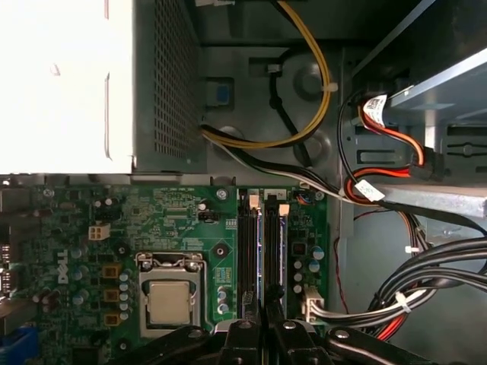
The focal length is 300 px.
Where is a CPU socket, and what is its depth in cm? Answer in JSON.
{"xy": [171, 296], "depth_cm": 22.3}
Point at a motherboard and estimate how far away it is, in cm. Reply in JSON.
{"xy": [119, 265], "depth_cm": 22.5}
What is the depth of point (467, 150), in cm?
22.7
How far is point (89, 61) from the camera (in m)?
0.083
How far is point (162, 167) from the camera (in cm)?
11.4
